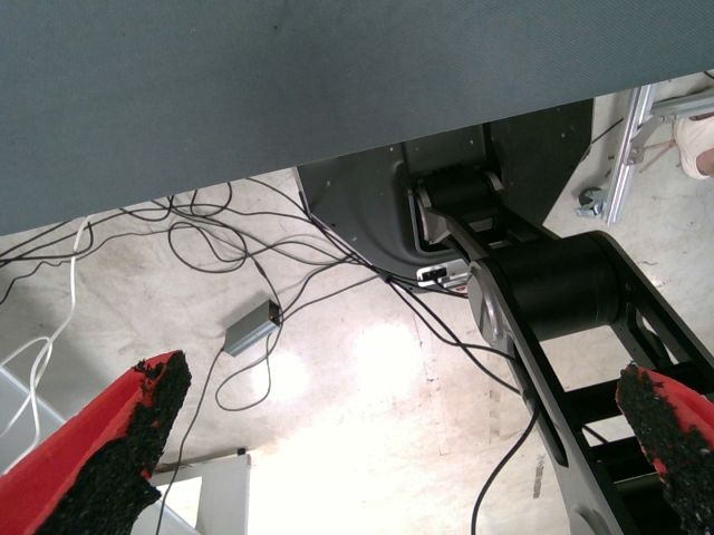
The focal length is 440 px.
Find how much deeper the surface at 611,204 is than the surface at 524,348 in this image. Measure in m.
0.877
Is the surface at 624,41 out past 0.1 meters from the camera? Return a boolean.
true
Distance from the surface at 624,41 to the surface at 662,404? Measure in m.
0.213
How far away from the viewer does the surface at 662,404 sit? Measure in m.
0.083
Farther one, the surface at 607,201 or the surface at 635,103?
surface at 607,201
how far away is the surface at 248,323 from the camera in this shot
Measure in m.
1.439
